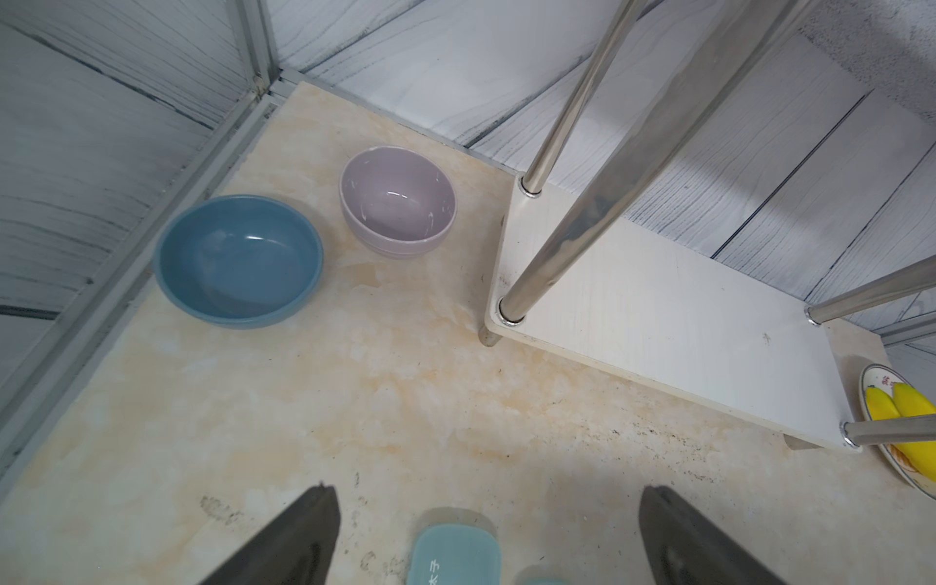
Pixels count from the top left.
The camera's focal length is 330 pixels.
> left or right to line up w/ the blue bowl near (238, 254)? Use a full sentence.
To bring the tool in line with the blue bowl near (238, 254), nudge it left.
> how far left or right do the fingers have to go to be in line with the smaller lilac bowl near (398, 193)
Use a full sentence.
With respect to the gripper tips, the lateral displacement of the smaller lilac bowl near (398, 193) is 9.0 centimeters to the left.
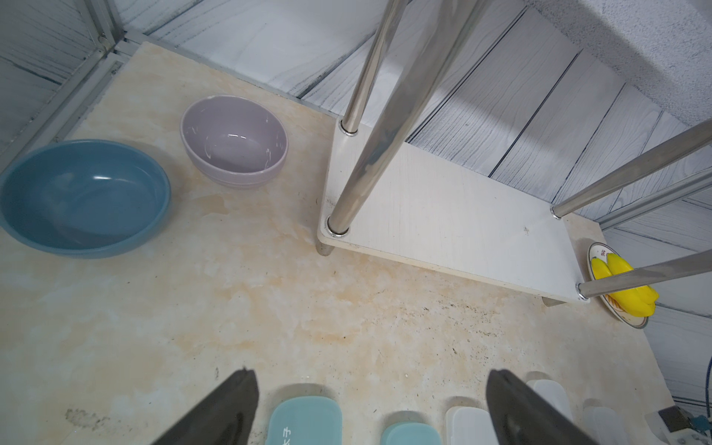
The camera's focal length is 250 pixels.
> left or right to line up w/ the blue bowl near (85, 193)? Use a full sentence.
To bring the tool in line with the blue bowl near (85, 193), nudge it left.
> how far left or right do the fingers have to go to be in line with the smaller lilac bowl near (233, 135)
Use a full sentence.
With respect to the gripper tips, the lateral displacement of the smaller lilac bowl near (233, 135) is 17.4 centimeters to the left.
